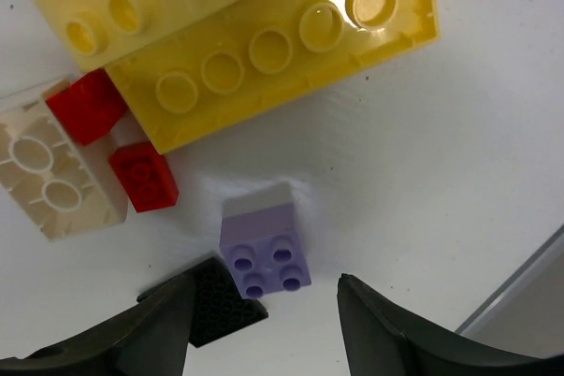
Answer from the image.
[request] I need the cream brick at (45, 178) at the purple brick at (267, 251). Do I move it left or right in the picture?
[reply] right
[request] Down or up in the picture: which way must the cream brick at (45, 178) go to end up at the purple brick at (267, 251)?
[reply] down
